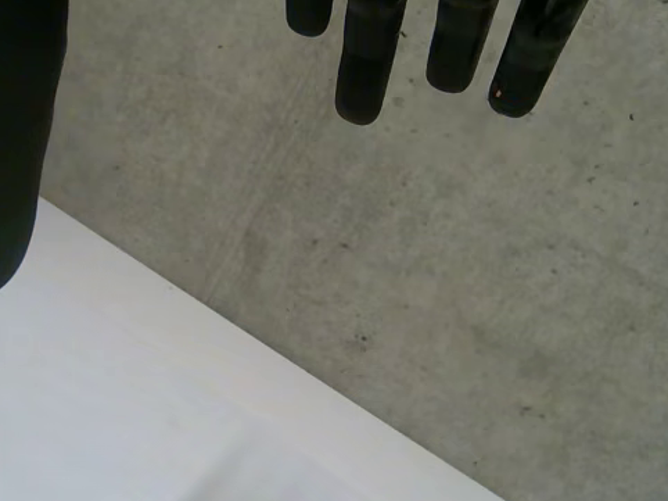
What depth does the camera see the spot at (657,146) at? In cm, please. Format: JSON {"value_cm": 60}
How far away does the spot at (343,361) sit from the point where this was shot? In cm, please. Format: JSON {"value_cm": 71}
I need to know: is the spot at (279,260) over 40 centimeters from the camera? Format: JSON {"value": true}
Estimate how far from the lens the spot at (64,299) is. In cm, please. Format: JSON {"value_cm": 56}
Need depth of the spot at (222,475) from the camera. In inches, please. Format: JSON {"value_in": 17}
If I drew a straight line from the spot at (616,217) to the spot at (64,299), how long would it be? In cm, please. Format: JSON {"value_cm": 60}
